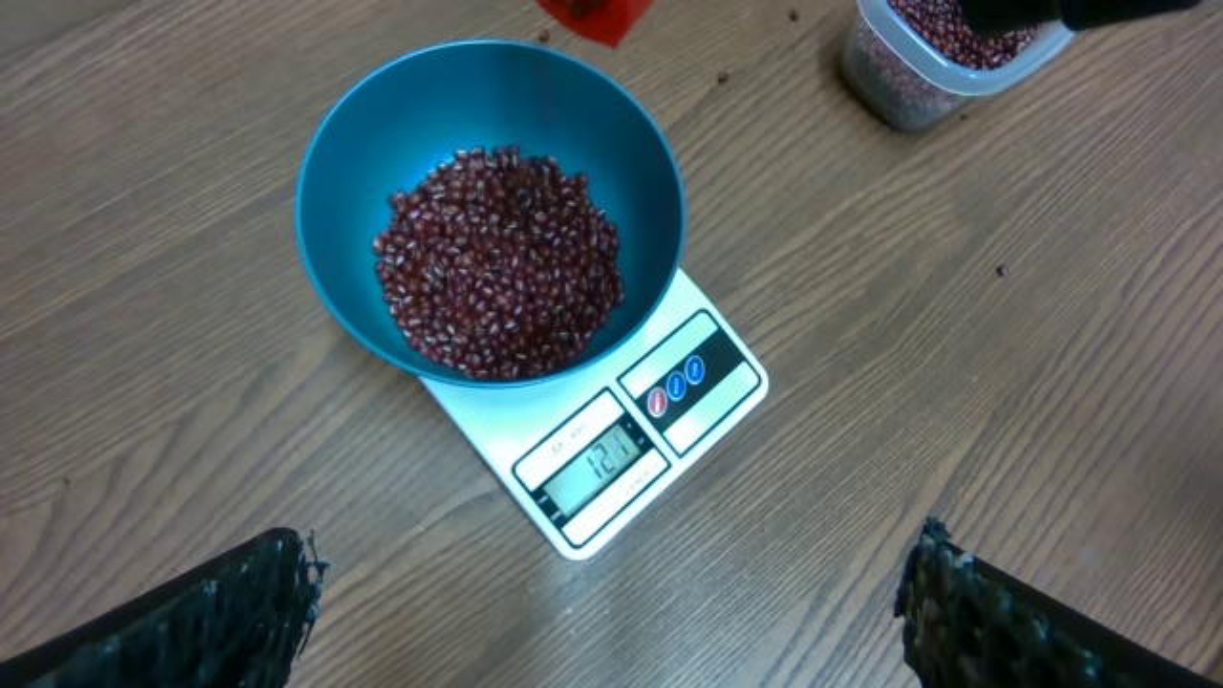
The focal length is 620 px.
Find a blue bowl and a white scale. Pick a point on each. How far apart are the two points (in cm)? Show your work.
Blue bowl: at (469, 94), depth ≈ 31.4 cm
White scale: at (587, 440), depth ≈ 32.7 cm
Offset in the image plane ≈ 18.7 cm
Depth offset = 32.7 − 31.4 = 1.3 cm
Straight-line distance = √(offset in the image plane² + depth offset²) = √(18.7² + 1.3²) = 18.7 cm
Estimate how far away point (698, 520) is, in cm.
34.3
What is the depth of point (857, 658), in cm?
33.5
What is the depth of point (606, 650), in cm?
31.8
